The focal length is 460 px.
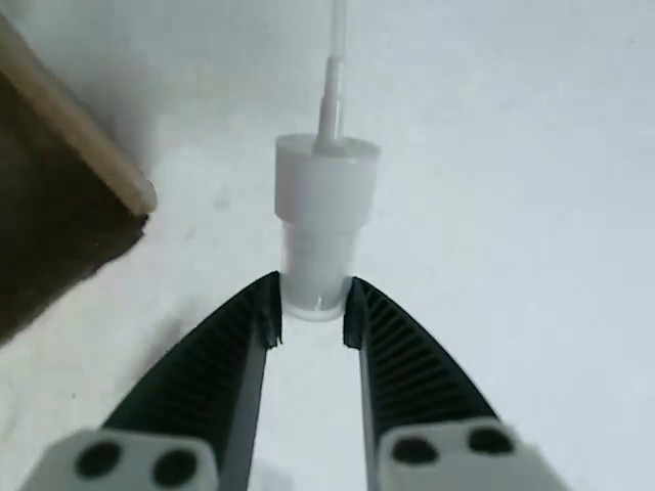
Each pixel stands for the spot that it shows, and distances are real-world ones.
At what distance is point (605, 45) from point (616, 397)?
23.2 cm

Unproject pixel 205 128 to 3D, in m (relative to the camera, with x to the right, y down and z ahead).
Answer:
(-0.044, -0.042, 0.175)

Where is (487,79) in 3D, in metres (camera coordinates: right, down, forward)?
(0.079, -0.077, 0.223)

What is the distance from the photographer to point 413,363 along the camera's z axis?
10.0 cm

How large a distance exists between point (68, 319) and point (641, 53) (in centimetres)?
31.5

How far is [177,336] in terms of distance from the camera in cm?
18.8

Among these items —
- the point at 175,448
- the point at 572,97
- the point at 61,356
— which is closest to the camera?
the point at 175,448

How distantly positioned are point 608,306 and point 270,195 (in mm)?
235

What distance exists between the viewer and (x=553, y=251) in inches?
10.42

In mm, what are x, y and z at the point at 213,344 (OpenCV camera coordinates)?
(-25, 24, 105)

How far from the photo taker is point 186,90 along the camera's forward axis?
6.68 inches

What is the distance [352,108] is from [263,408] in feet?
0.457

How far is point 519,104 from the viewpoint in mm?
234

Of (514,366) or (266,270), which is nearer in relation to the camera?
(266,270)

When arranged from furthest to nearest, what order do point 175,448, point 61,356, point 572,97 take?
point 572,97, point 61,356, point 175,448

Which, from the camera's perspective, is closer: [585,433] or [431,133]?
[431,133]

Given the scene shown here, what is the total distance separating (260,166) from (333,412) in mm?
126

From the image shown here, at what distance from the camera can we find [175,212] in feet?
0.584

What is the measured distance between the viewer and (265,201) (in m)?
0.191

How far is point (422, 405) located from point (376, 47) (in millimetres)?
156

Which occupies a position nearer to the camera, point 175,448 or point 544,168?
point 175,448

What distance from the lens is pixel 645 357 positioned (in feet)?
1.057

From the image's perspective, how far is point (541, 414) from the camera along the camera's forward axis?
29.6 cm
